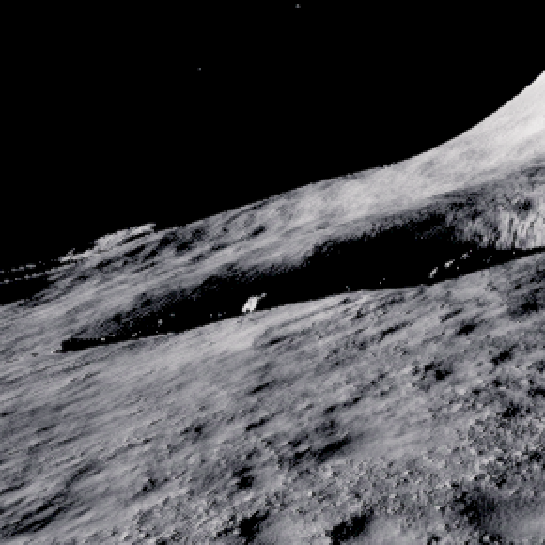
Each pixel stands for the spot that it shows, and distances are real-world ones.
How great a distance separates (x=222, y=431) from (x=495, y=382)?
4115 millimetres

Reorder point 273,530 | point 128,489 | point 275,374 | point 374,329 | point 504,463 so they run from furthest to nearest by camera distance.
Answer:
1. point 374,329
2. point 275,374
3. point 128,489
4. point 504,463
5. point 273,530

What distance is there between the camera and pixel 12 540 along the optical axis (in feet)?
21.9

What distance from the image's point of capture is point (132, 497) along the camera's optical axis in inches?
296

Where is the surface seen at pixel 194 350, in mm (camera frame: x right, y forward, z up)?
(-2484, 18512, -2512)

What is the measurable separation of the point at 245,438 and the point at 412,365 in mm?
3776

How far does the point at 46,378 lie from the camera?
65.6 ft

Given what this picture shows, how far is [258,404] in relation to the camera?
35.7 feet

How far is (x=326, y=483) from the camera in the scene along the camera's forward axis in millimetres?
6930

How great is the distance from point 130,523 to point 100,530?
37 centimetres

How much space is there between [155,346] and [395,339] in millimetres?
10437

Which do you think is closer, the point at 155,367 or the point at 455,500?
the point at 455,500

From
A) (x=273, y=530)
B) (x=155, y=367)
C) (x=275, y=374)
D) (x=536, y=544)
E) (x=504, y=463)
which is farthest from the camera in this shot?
(x=155, y=367)

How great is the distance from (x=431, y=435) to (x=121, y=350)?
1674 cm

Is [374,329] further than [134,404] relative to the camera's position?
Yes

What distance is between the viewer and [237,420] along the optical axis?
33.4 feet

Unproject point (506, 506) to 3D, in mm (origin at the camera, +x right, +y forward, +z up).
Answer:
(2107, 5842, -2216)

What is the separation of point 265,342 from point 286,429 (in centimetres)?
766

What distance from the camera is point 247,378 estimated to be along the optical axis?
1318 centimetres

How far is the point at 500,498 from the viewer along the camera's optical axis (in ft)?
19.7

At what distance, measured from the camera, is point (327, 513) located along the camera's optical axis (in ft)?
20.1

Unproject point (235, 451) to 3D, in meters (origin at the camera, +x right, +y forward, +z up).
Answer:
(-0.55, 8.62, -2.67)

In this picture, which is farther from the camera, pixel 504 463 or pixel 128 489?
pixel 128 489
